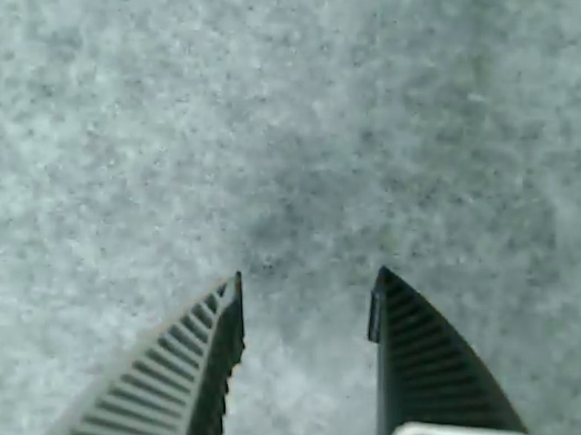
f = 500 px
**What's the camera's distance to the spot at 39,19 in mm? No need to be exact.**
126 mm

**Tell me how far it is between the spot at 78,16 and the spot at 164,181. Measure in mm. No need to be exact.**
46 mm

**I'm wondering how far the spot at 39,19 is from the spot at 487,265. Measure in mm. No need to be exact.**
136 mm

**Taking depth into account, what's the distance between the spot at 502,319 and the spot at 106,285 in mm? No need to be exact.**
114 mm

